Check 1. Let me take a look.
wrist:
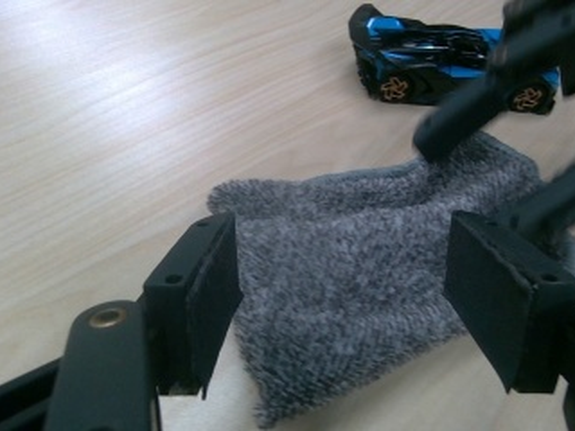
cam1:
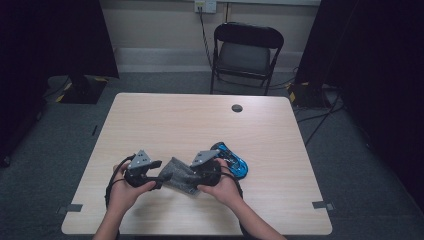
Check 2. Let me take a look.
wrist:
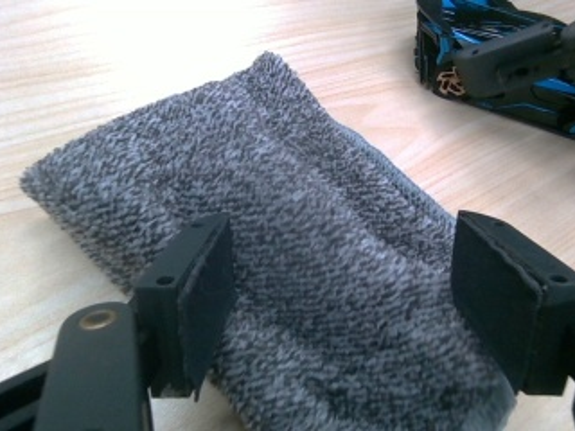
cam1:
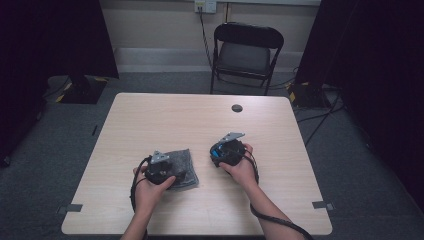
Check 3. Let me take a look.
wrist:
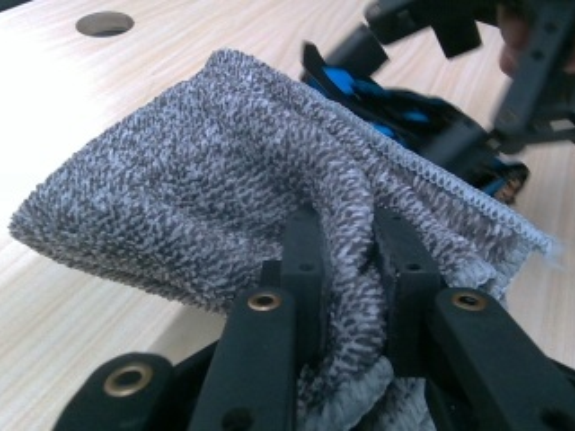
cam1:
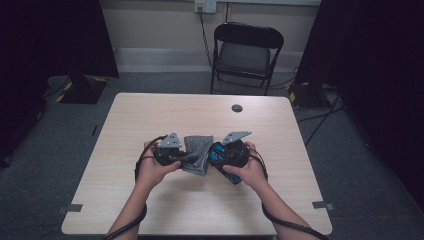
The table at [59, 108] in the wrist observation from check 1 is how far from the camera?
It's roughly 0.238 m from the lens.
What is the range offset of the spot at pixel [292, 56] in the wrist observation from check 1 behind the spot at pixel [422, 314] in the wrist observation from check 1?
It's 0.150 m farther away.
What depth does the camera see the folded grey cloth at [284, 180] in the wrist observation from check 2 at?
Around 0.111 m.
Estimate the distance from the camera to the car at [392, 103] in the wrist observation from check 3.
The camera is 0.162 m from the car at [392, 103] in the wrist observation from check 3.
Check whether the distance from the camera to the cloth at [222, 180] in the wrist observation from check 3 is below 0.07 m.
No.
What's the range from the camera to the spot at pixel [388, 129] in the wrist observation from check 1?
It's 0.240 m away.
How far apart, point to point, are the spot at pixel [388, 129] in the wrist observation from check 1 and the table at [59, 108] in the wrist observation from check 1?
Around 0.199 m.
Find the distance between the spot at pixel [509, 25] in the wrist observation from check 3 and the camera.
About 0.155 m from the camera.
